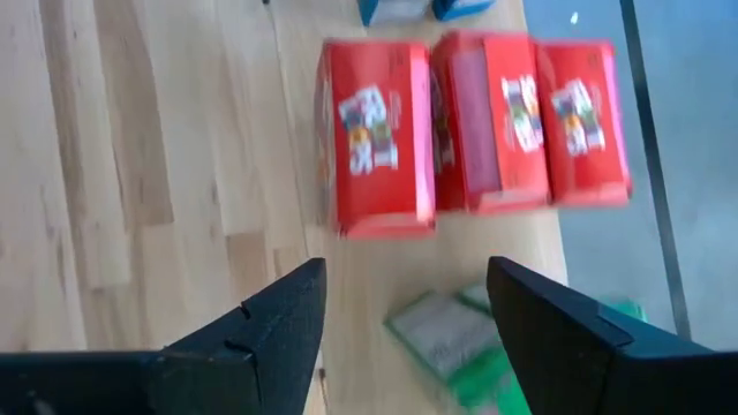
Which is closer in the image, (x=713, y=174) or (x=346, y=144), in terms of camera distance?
(x=346, y=144)

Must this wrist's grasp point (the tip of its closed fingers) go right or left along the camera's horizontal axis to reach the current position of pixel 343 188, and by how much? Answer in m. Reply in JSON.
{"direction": "left", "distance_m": 0.022}

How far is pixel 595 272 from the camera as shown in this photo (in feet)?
4.733

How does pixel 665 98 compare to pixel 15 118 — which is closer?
pixel 15 118

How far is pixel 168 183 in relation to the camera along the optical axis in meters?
0.365

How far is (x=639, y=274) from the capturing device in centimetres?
149.1

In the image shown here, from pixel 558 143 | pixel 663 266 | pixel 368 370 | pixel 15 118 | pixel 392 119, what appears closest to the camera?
pixel 392 119

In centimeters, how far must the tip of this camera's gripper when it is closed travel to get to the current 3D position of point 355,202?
3.4

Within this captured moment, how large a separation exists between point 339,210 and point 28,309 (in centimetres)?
37.1

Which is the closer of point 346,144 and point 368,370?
point 346,144

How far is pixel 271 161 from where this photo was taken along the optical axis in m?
0.389

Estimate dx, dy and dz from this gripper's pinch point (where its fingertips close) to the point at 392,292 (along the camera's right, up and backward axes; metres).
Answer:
(0.001, -0.040, -0.150)

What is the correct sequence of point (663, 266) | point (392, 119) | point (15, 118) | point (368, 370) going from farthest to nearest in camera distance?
point (663, 266) → point (15, 118) → point (368, 370) → point (392, 119)

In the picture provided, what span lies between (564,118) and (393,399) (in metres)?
0.208

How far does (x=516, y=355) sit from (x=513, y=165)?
79mm

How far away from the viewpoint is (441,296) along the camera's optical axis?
0.841 feet

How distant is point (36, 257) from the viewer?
33.5 cm

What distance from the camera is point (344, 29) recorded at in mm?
261

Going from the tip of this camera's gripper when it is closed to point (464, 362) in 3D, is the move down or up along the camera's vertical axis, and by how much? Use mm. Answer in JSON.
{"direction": "down", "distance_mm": 49}

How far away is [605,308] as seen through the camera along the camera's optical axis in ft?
0.235

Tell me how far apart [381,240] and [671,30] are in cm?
201.6

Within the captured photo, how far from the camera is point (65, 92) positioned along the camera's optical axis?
348mm

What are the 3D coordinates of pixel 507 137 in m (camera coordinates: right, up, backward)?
(0.051, 0.027, -0.145)

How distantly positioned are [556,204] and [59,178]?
41.5cm

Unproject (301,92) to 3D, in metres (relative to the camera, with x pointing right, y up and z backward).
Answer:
(-0.050, 0.078, -0.252)

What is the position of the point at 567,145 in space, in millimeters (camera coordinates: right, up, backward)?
(79, 25, -152)
